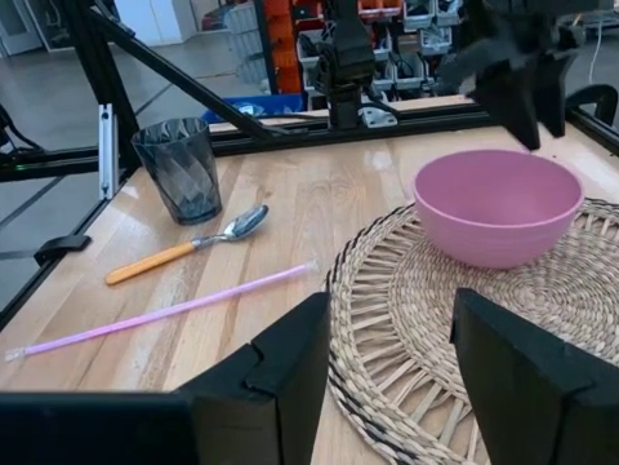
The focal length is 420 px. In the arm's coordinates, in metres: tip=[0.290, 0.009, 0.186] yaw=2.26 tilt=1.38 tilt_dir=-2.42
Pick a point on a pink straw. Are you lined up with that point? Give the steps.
Pink straw: pixel (26, 350)
Where the gripper would land if lowered straight down: below the image
Offset right in the image ~ -0.325 m
Offset up in the image ~ 0.178 m
Image right, in the arm's axes = (cos(yaw), sin(yaw)) = (cos(2.26), sin(2.26)) = (-0.636, 0.772)
Image up, in the arm's axes = (-sin(yaw), cos(yaw)) = (-0.772, -0.636)
Move = offset right * image right + offset up * image up = -0.325 * (-0.636, 0.772) + 0.178 * (-0.772, -0.636) = (0.069, -0.364) m
Target = tip + move = (0.290, 0.009) + (0.069, -0.364) = (0.359, -0.355) m
Length of the move = sqrt(0.069**2 + (-0.364)**2) = 0.370 m
Lined up (within 0.02 m)? 0.370 >= 0.02, so no
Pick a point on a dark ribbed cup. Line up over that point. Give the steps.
Dark ribbed cup: pixel (172, 144)
Where the gripper would land if lowered straight down: below the image
Offset right in the image ~ -0.220 m
Offset up in the image ~ 0.370 m
Image right, in the arm's axes = (cos(yaw), sin(yaw)) = (cos(2.26), sin(2.26)) = (-0.636, 0.772)
Image up, in the arm's axes = (-sin(yaw), cos(yaw)) = (-0.772, -0.636)
Move = offset right * image right + offset up * image up = -0.220 * (-0.636, 0.772) + 0.370 * (-0.772, -0.636) = (-0.146, -0.405) m
Target = tip + move = (0.290, 0.009) + (-0.146, -0.405) = (0.144, -0.396) m
Length of the move = sqrt((-0.146)**2 + (-0.405)**2) = 0.431 m
Lined up already (within 0.02 m)? 0.431 >= 0.02, so no
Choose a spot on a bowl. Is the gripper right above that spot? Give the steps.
Bowl: pixel (498, 198)
Where the gripper would land if lowered straight down: below the image
Offset right in the image ~ 0.132 m
Offset up in the image ~ 0.321 m
Image right, in the arm's axes = (cos(yaw), sin(yaw)) = (cos(2.26), sin(2.26)) = (-0.636, 0.772)
Image up, in the arm's axes = (-sin(yaw), cos(yaw)) = (-0.772, -0.636)
Move = offset right * image right + offset up * image up = 0.132 * (-0.636, 0.772) + 0.321 * (-0.772, -0.636) = (-0.332, -0.102) m
Target = tip + move = (0.290, 0.009) + (-0.332, -0.102) = (-0.042, -0.093) m
Length of the move = sqrt((-0.332)**2 + (-0.102)**2) = 0.347 m
Lined up (within 0.02 m)? 0.347 >= 0.02, so no
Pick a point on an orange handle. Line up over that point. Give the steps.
Orange handle: pixel (183, 249)
Where the gripper would land if lowered straight down: below the image
Offset right in the image ~ -0.220 m
Offset up in the image ~ 0.311 m
Image right, in the arm's axes = (cos(yaw), sin(yaw)) = (cos(2.26), sin(2.26)) = (-0.636, 0.772)
Image up, in the arm's axes = (-sin(yaw), cos(yaw)) = (-0.772, -0.636)
Move = offset right * image right + offset up * image up = -0.220 * (-0.636, 0.772) + 0.311 * (-0.772, -0.636) = (-0.100, -0.368) m
Target = tip + move = (0.290, 0.009) + (-0.100, -0.368) = (0.190, -0.359) m
Length of the move = sqrt((-0.100)**2 + (-0.368)**2) = 0.381 m
Lined up already (within 0.02 m)? 0.381 >= 0.02, so no
